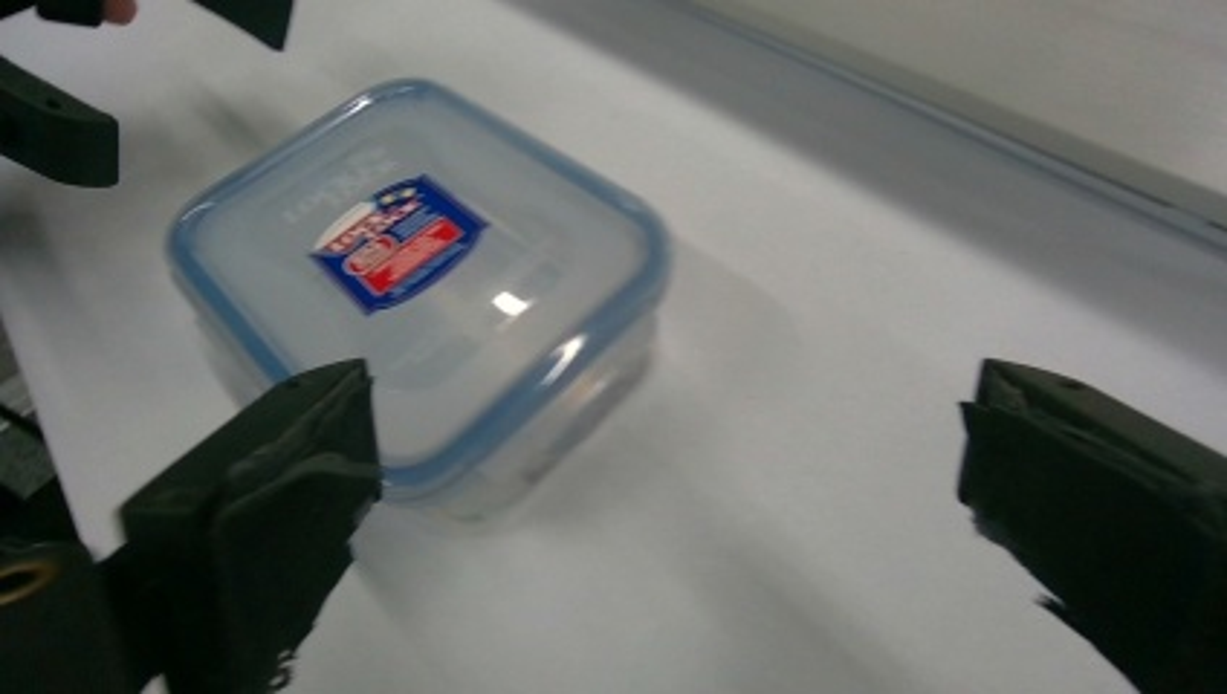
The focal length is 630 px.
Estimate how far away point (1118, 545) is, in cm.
6.6
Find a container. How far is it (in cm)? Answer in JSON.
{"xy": [415, 244], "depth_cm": 15.8}
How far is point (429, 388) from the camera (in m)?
0.14
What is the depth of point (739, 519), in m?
0.16
